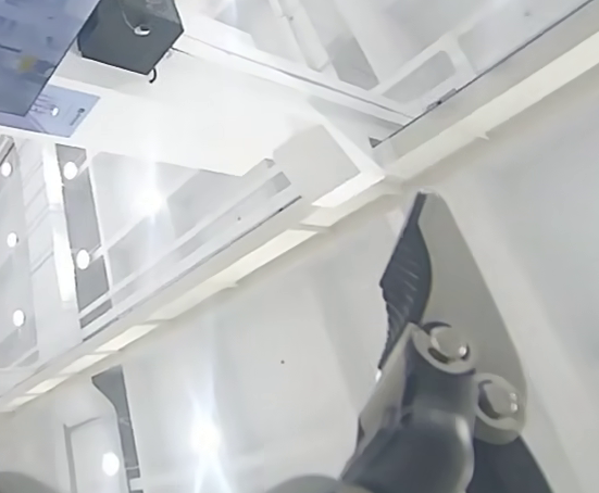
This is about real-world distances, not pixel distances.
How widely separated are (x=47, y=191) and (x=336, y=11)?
3890 millimetres

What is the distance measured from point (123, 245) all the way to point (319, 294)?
244.6 centimetres

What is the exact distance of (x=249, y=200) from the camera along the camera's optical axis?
574.0 cm

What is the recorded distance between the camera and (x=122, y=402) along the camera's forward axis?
6.854 metres

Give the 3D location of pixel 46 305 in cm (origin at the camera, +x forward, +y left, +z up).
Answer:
(622.2, 315.7, -80.2)

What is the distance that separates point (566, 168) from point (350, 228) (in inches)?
80.37

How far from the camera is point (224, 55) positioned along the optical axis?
4.321m

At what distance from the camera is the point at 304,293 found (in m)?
6.080

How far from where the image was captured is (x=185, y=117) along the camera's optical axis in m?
4.130

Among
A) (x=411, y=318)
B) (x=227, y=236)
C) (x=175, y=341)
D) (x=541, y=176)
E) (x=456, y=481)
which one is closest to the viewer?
(x=456, y=481)

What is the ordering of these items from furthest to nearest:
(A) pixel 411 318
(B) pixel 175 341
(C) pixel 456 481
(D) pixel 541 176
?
(B) pixel 175 341, (D) pixel 541 176, (A) pixel 411 318, (C) pixel 456 481

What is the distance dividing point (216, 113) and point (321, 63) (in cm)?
153.7

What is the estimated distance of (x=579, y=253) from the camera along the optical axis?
15.736 ft

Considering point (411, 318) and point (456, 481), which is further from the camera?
point (411, 318)

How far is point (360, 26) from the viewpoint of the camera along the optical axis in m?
5.125

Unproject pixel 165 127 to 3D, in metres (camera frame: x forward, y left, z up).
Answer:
(4.119, 1.069, 0.966)

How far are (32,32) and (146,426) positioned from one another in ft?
18.991

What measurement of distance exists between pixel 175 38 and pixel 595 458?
444.1 centimetres

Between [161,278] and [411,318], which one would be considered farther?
[161,278]

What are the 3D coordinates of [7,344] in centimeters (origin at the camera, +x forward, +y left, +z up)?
(629.3, 373.7, -134.4)

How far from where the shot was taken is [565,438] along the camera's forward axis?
475.3 centimetres

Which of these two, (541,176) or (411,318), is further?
(541,176)

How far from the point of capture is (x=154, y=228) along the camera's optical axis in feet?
20.385
